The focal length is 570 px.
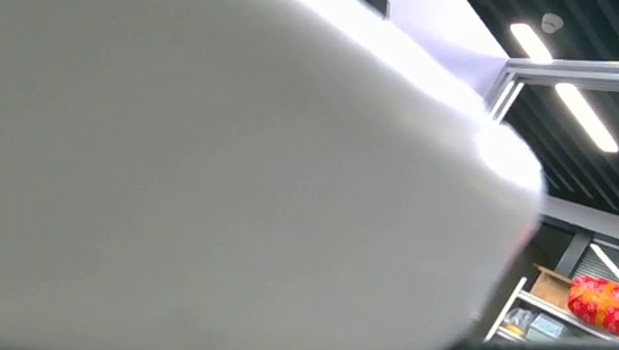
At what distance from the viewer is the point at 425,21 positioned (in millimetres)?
899

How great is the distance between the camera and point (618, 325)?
3311 mm

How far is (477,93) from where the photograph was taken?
1.014 metres

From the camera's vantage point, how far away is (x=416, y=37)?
2.943 ft
